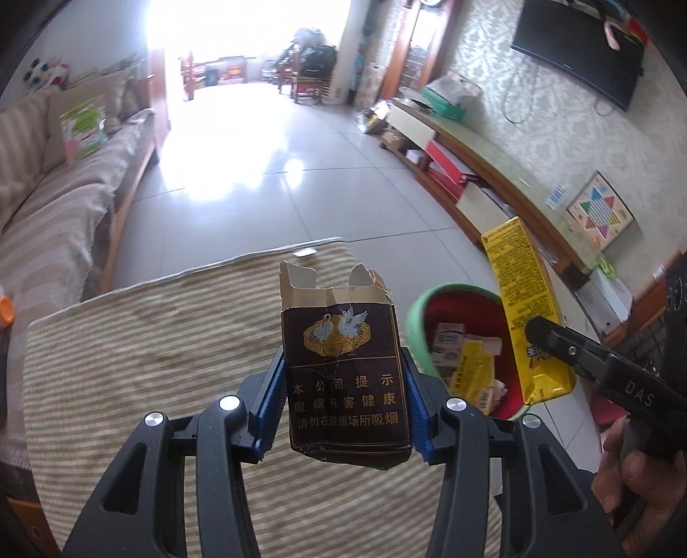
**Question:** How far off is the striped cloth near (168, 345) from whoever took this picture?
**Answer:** Maybe 23.5cm.

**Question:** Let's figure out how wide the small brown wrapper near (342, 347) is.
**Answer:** I'd say 4.5cm.

